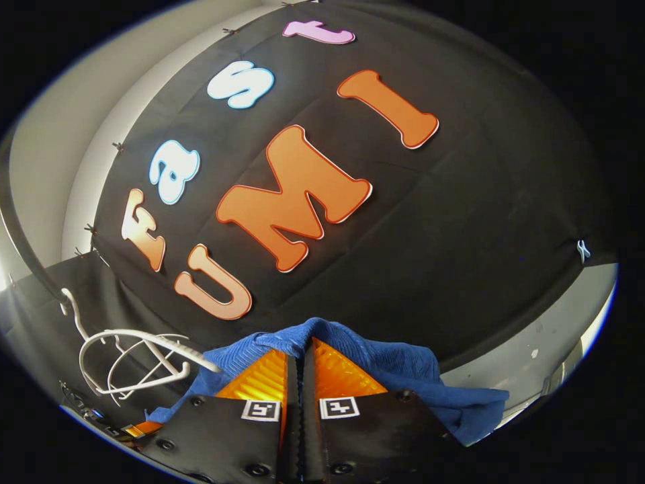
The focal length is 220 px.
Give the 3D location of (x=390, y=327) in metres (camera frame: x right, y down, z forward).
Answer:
(0.243, 0.330, 0.675)

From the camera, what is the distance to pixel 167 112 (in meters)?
0.517

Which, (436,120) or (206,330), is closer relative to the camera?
(436,120)

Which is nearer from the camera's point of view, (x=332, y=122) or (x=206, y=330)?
(x=332, y=122)

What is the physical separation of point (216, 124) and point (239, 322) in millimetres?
782

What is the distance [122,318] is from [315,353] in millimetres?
920

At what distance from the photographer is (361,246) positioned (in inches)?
23.36

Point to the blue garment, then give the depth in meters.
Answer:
(401, 366), 0.142 meters

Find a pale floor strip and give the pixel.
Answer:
(542,336)

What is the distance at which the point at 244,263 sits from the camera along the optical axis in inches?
24.94

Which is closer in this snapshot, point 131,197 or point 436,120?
point 436,120

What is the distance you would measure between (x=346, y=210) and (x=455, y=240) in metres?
0.348

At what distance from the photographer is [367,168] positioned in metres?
0.532

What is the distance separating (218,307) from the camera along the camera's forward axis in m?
0.680

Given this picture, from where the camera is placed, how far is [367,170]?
0.534 metres

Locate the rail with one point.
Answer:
(21, 235)

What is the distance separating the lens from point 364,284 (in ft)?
2.058

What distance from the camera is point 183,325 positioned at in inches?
28.49

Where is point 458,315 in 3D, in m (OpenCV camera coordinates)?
(0.519, 0.301, 0.647)

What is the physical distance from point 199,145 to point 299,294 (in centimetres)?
63.6
